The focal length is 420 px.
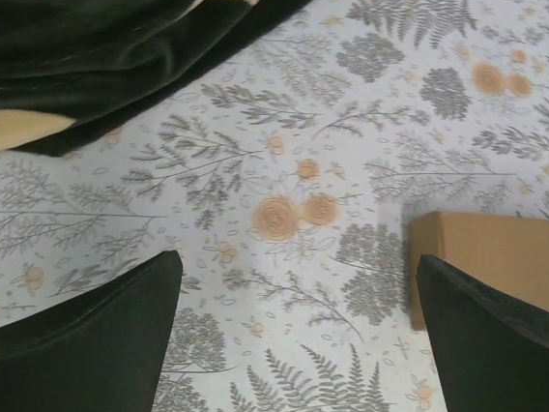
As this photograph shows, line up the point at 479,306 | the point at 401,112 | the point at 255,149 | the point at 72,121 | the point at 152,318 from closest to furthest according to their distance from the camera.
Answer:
the point at 479,306 → the point at 152,318 → the point at 72,121 → the point at 255,149 → the point at 401,112

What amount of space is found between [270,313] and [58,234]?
7.01 inches

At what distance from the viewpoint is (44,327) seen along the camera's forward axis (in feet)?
0.279

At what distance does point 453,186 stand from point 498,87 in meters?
0.137

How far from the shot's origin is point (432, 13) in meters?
0.450

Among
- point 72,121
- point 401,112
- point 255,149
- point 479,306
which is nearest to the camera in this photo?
point 479,306

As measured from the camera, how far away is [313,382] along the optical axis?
1.109 ft

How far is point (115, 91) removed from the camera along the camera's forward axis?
0.342m

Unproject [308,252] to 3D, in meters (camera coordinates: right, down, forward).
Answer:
(0.031, 0.041, 0.363)

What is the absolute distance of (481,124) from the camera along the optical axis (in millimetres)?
425

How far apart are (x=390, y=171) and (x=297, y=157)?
0.092 m

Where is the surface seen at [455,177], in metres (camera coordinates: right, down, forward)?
(0.183, -0.029, 0.405)

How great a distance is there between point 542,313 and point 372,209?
296 millimetres

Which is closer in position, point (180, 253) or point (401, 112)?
point (180, 253)

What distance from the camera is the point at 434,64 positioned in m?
0.434

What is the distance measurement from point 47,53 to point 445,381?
32.3 cm

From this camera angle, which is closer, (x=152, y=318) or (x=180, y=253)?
(x=152, y=318)

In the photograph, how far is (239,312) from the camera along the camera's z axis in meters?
0.342

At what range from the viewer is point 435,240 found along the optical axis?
335 millimetres

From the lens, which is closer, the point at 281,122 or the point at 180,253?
the point at 180,253

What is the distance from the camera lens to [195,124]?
0.375 m

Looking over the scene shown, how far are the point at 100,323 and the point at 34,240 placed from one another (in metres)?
0.280

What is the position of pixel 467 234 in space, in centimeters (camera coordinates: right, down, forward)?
(16.1, 2.4, 33.4)
